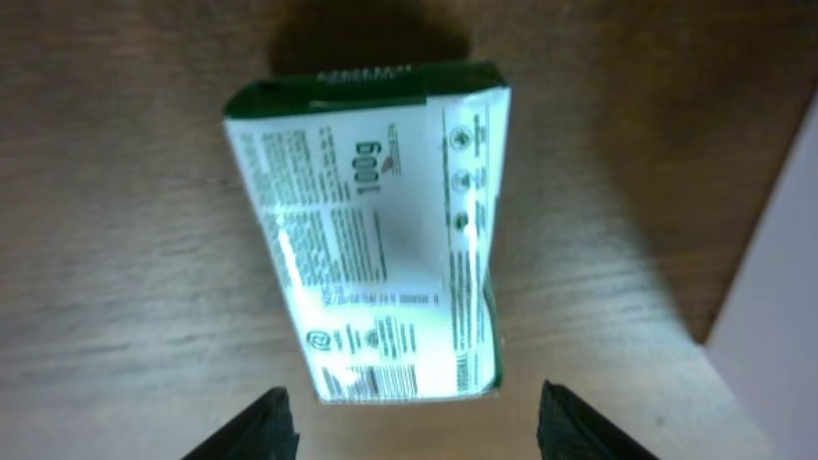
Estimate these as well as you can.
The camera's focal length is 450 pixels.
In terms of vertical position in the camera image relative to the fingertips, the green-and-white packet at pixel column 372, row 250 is further up.
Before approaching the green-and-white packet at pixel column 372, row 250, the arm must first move 10mm to the left and 29mm up.
